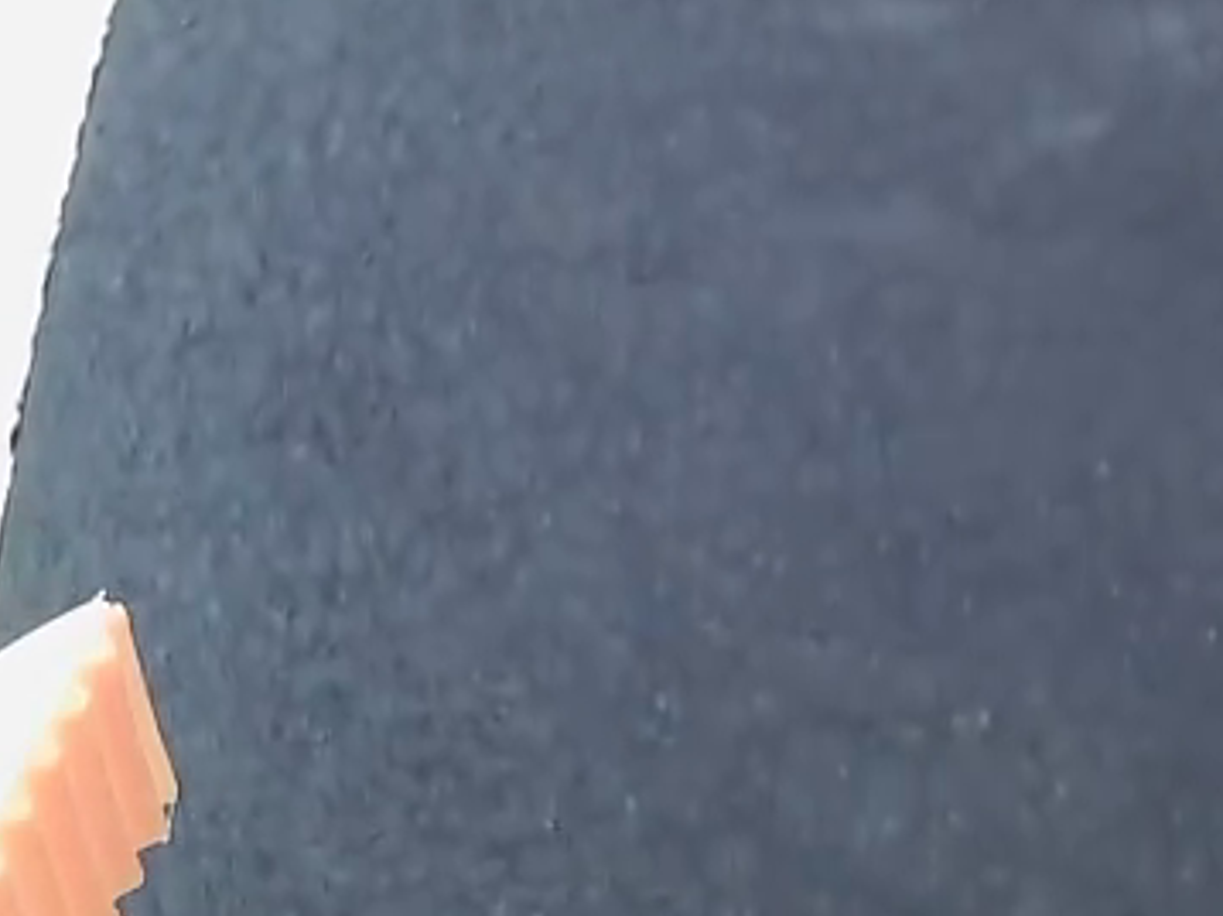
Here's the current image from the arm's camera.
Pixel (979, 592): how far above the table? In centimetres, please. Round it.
About 0 centimetres
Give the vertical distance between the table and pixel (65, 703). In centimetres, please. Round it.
About 22 centimetres
